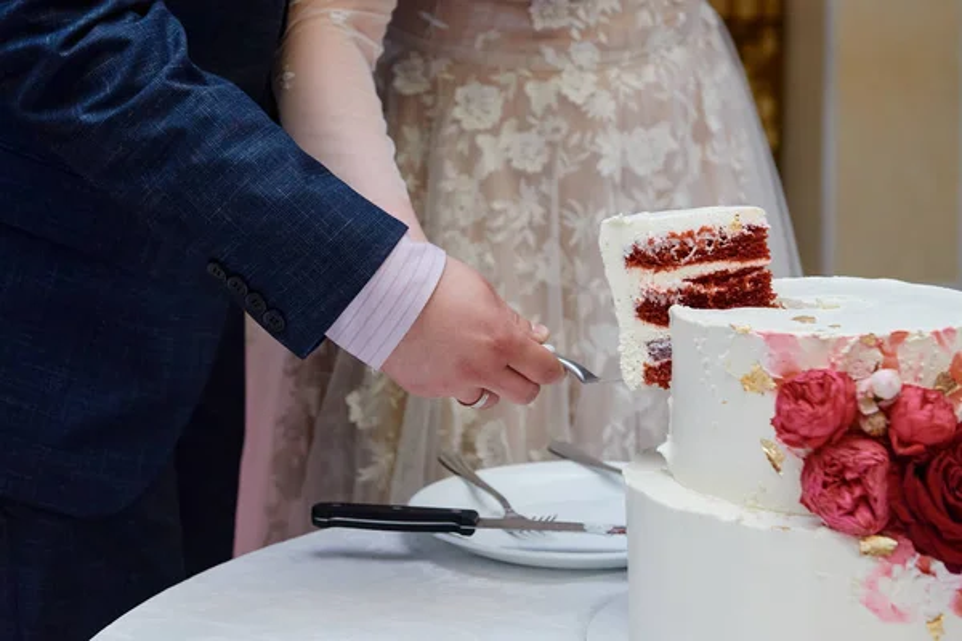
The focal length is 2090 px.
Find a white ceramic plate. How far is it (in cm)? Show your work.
Position in the image: (541, 500)
Edge pixels: (411, 499), (622, 523)
Span in pixels = √((622 − 411)² + (523 − 499)²) = 212 px
True span ≈ 15.2 cm
Depth = focal length × true span / span in pixels = 2090 × 15.2 / 212 = 149.8 cm
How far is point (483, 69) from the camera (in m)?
1.76
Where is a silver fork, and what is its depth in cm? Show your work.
Position in the image: (483, 486)
Edge pixels: (441, 454), (542, 532)
Span in pixels = √((542 − 441)² + (532 − 454)²) = 128 px
True span ≈ 9.2 cm
Depth = focal length × true span / span in pixels = 2090 × 9.2 / 128 = 150.2 cm
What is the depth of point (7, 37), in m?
1.33
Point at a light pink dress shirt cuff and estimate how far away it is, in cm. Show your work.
Position in the image: (388, 303)
Edge pixels: (350, 353), (433, 245)
Span in pixels = √((433 − 350)² + (353 − 245)²) = 136 px
True span ≈ 8.8 cm
Depth = focal length × true span / span in pixels = 2090 × 8.8 / 136 = 135.2 cm
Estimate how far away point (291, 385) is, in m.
1.83
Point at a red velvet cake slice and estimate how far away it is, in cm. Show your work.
Position in the image: (680, 276)
Edge pixels: (619, 329), (759, 209)
Span in pixels = √((759 − 619)² + (329 − 209)²) = 184 px
True span ≈ 11.1 cm
Depth = focal length × true span / span in pixels = 2090 × 11.1 / 184 = 126.1 cm
